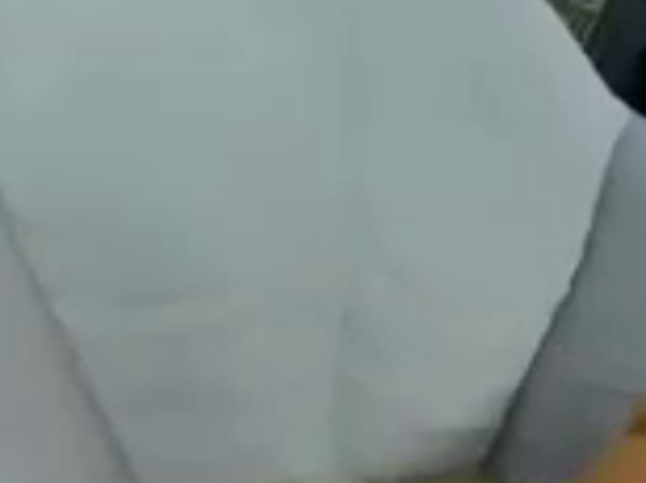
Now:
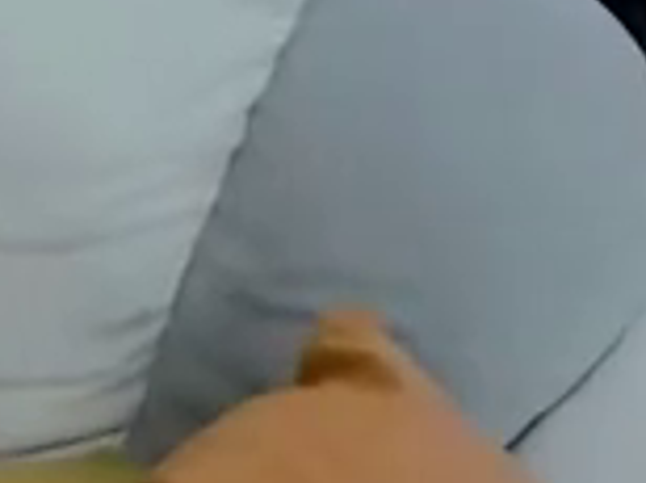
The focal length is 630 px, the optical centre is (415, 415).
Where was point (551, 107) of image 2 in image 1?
out of view
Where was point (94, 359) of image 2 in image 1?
[479, 425]
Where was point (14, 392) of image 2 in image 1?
[436, 446]
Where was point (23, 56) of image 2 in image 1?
[463, 248]
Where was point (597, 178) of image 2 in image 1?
out of view
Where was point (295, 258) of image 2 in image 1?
[603, 365]
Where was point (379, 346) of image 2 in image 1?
out of view
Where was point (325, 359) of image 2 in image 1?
out of view
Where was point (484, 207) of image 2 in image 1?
out of view
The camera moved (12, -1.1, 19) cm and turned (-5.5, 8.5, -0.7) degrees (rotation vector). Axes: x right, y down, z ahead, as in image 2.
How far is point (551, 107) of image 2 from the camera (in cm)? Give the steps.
Same point in image 1: out of view, so can't triangulate
Depth ~ 27.2 cm
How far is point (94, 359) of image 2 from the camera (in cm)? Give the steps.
Same point in image 1: (479, 425)
Lens distortion: too large to triangulate
Depth ~ 26.1 cm
